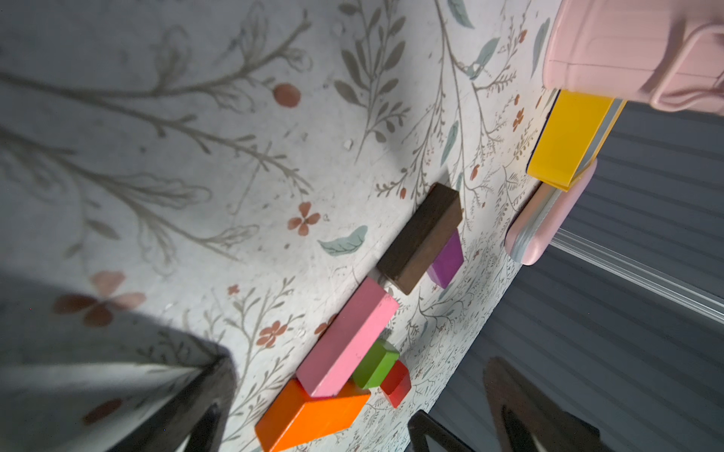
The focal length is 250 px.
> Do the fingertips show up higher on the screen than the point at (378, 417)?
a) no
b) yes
b) yes
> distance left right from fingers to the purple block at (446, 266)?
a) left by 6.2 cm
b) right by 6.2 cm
b) right by 6.2 cm
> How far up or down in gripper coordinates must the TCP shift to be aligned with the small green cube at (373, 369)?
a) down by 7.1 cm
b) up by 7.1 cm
a) down by 7.1 cm
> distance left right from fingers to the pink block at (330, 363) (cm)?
left by 1.6 cm
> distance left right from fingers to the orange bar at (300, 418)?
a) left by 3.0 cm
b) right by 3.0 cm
a) left by 3.0 cm
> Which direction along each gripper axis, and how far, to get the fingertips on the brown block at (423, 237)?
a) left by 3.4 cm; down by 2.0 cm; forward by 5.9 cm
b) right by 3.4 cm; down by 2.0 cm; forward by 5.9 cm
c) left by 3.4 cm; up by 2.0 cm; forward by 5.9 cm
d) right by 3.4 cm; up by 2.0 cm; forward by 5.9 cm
d) right by 3.4 cm; up by 2.0 cm; forward by 5.9 cm
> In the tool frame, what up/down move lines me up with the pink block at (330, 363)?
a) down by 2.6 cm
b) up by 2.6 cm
a) down by 2.6 cm
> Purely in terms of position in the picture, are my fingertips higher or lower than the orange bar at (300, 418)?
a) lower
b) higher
b) higher
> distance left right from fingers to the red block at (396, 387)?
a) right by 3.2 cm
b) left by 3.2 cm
a) right by 3.2 cm
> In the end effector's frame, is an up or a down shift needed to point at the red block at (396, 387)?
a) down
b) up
a) down
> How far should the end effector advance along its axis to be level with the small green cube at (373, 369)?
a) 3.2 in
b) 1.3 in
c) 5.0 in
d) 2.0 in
d) 2.0 in
